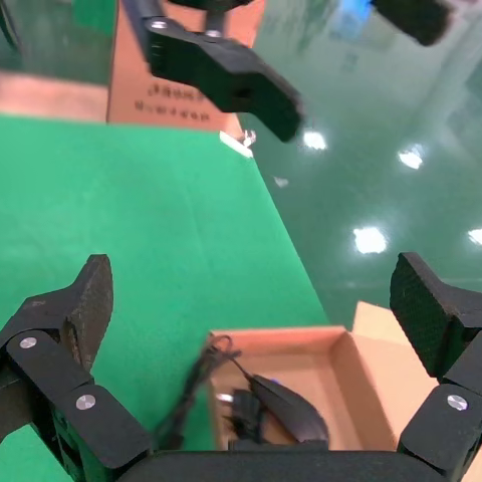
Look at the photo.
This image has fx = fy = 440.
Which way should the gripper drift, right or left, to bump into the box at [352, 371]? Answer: right
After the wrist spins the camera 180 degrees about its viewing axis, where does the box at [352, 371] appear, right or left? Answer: left
